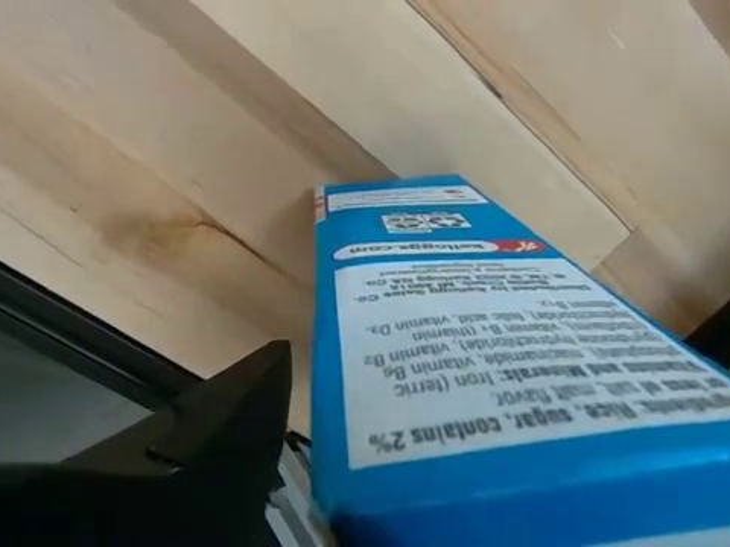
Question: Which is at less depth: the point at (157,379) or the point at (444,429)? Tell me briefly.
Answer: The point at (444,429) is closer to the camera.

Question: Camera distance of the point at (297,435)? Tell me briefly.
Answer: Roughly 17.7 centimeters.

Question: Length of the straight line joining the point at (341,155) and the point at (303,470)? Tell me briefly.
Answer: It's about 10.9 centimeters.

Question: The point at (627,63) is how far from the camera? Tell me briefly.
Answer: Somewhere near 13.5 centimeters.

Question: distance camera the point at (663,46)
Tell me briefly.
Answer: Depth: 13.4 centimeters.

